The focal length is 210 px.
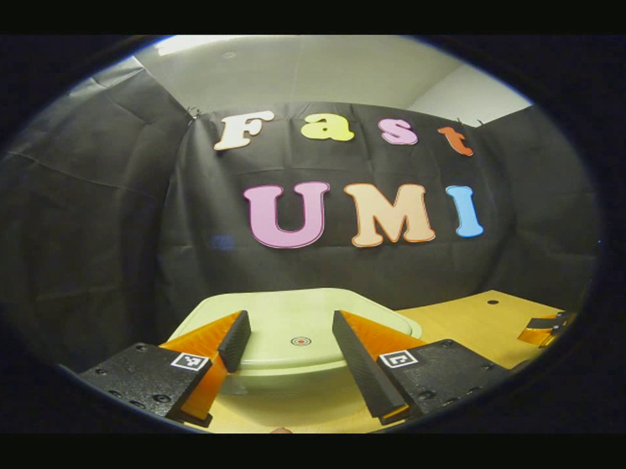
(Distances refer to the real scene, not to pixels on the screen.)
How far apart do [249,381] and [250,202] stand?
0.73 m

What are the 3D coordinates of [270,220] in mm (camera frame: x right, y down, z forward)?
(-154, -59, 741)

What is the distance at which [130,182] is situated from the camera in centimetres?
48.5

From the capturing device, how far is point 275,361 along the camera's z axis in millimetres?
108

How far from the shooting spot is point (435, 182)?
0.73 meters

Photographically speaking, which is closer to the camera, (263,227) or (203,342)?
(203,342)

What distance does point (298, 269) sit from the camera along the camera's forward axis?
0.73 meters

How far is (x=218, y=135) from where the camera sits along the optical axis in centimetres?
79.6

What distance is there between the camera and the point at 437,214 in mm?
722

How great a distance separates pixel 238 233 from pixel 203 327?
0.68 meters

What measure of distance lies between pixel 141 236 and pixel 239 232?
1.326ft

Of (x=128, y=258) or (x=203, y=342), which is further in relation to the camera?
(x=128, y=258)

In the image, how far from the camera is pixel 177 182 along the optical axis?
73.9 cm

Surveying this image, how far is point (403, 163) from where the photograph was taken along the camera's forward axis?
0.75 metres

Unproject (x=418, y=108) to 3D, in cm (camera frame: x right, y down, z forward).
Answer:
(116.4, -148.4, 153.9)

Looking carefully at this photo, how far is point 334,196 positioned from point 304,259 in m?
0.28

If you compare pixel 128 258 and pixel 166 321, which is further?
pixel 166 321

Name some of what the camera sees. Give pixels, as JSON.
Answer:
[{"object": "pale green plastic bin", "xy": [296, 339]}]
